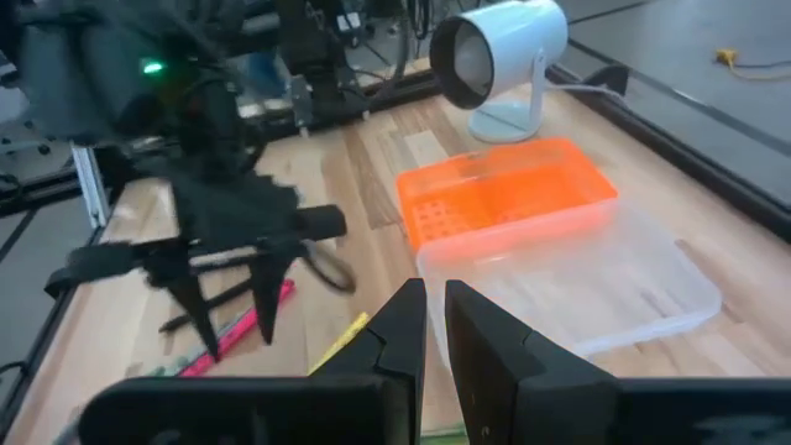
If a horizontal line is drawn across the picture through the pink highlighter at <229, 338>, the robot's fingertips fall above it.
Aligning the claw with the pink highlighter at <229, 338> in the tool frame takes 0.174 meters left and 0.183 meters down.
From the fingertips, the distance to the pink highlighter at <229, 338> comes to 0.341 meters.
